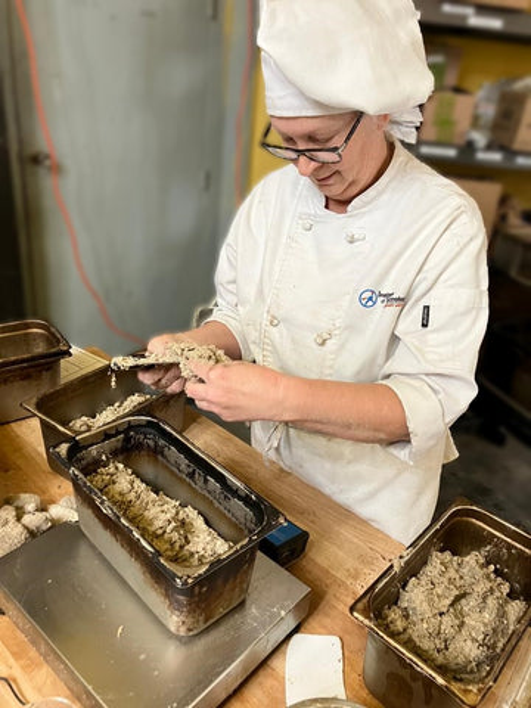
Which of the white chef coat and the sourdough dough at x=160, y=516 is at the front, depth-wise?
sourdough dough
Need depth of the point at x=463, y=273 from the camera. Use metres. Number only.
1.157
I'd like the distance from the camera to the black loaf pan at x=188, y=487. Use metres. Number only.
1.128
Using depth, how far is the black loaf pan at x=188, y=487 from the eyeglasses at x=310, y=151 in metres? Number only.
0.479
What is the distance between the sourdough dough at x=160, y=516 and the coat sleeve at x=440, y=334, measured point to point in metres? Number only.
0.444
